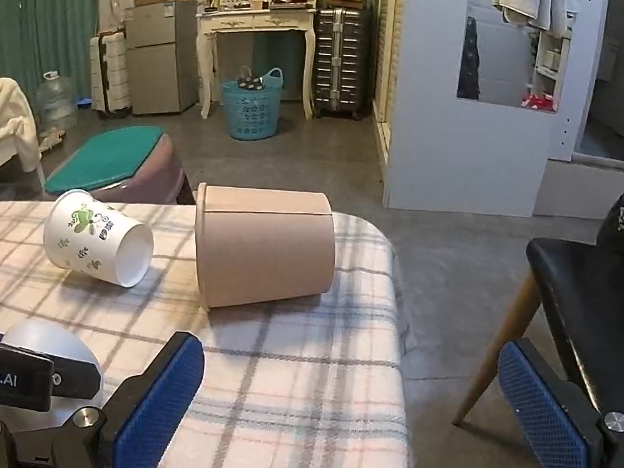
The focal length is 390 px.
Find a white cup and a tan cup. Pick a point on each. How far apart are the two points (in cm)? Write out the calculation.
White cup: pixel (87, 236), depth ~ 24.1 cm
Tan cup: pixel (264, 245), depth ~ 22.9 cm
Difference in the image plane ~ 14.7 cm
Depth difference = 24.1 - 22.9 = 1.2 cm
Total distance = sqrt(difference in the image plane**2 + depth difference**2) = sqrt(14.7**2 + 1.2**2) = 14.7 cm
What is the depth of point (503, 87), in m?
1.21
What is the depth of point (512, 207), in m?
1.44
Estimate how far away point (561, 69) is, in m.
1.14
